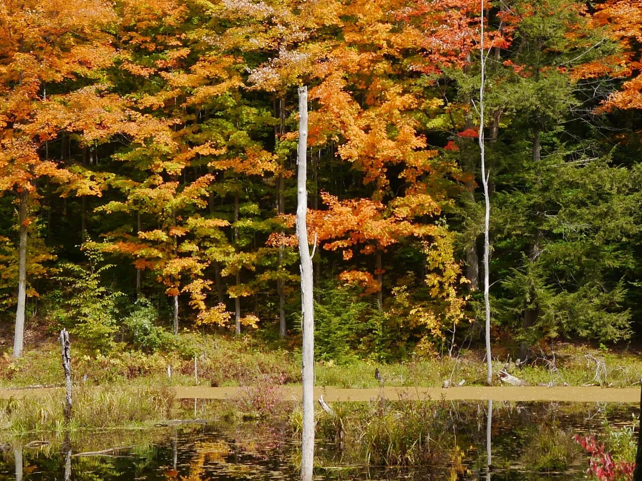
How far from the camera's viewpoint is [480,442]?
15.3 m

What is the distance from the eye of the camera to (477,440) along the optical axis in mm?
15480

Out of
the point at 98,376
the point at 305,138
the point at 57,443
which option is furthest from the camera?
the point at 98,376

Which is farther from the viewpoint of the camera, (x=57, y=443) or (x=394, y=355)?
(x=394, y=355)

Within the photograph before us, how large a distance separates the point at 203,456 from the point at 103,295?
41.6ft

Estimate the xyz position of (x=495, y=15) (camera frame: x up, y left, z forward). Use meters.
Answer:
(5.95, -4.63, 27.32)

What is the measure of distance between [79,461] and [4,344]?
12.3m

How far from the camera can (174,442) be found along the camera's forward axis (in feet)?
52.7

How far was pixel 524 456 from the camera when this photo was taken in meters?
13.8

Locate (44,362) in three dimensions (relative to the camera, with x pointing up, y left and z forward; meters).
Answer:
(-2.71, 6.20, 24.48)

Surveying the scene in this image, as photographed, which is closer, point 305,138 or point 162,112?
point 305,138

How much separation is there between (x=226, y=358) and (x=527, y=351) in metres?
6.87

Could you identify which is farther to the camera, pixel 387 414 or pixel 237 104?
pixel 237 104

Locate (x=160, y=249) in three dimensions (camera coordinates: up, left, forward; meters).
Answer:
(-0.19, 3.78, 25.29)

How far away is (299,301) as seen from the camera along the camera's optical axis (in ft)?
88.2

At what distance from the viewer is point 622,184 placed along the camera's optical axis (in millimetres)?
23847

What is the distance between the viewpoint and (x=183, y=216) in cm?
2647

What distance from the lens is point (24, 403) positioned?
18.9 m

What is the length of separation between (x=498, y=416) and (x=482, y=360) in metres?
6.53

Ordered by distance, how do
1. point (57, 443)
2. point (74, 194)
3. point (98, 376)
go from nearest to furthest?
point (57, 443), point (98, 376), point (74, 194)

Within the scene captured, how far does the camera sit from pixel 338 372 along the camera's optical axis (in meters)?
22.5

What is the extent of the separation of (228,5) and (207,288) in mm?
7277

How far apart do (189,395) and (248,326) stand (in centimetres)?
515
